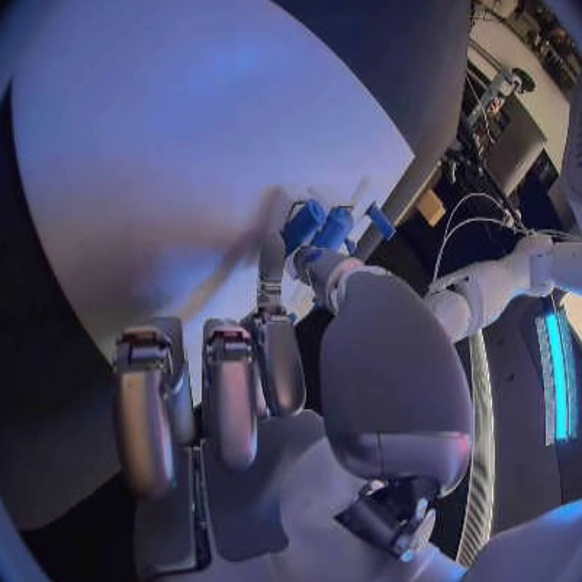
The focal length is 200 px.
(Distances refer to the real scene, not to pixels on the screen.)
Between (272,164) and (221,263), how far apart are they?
0.06 metres

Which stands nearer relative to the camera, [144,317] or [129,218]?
[129,218]

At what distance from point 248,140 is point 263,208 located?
40mm

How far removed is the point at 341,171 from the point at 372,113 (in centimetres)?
4.5

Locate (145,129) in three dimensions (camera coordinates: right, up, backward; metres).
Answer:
(-0.045, 0.040, -0.043)

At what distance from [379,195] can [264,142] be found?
0.770ft

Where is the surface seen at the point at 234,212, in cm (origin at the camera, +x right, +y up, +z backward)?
(-3.0, 3.3, -9.8)

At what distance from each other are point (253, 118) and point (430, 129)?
12.78 inches

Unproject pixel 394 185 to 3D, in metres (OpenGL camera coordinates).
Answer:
(0.167, 0.141, -0.277)

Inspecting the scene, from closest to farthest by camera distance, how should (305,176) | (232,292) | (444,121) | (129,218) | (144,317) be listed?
(129,218) < (144,317) < (305,176) < (232,292) < (444,121)

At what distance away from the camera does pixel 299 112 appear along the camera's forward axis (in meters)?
0.08

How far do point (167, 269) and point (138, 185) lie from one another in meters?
0.04

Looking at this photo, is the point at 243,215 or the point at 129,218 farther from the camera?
the point at 243,215

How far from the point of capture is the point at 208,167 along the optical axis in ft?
0.23

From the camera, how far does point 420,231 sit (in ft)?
7.52

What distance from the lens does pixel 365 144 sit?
0.451 ft

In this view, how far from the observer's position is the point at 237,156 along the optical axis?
0.249ft

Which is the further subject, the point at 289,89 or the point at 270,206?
the point at 270,206

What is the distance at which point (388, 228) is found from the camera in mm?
228

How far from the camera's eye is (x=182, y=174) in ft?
0.21

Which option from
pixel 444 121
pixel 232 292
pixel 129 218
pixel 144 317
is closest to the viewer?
pixel 129 218

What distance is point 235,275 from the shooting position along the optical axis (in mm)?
139

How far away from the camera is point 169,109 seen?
0.04 m
